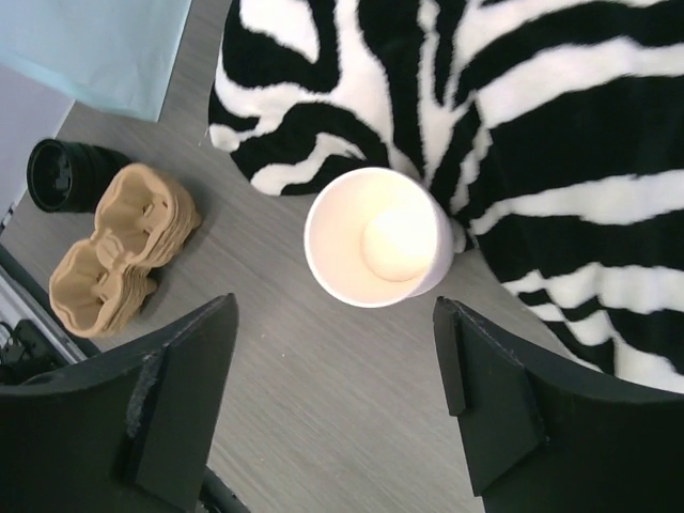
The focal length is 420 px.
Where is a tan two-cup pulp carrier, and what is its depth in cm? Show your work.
Location: (145, 214)
Opposite edges: (69, 329), (172, 178)
Span in the image = √((172 - 69)² + (329 - 178)²) = 183 px
Actual span ≈ 21.8 cm
Distance from the camera = focal length × actual span / span in the image = 420 × 21.8 / 183 = 50.0 cm
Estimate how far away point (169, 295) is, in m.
0.547
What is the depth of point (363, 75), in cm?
31.6
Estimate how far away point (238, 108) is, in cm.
41.6
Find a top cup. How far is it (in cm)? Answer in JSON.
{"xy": [378, 235], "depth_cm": 29.7}
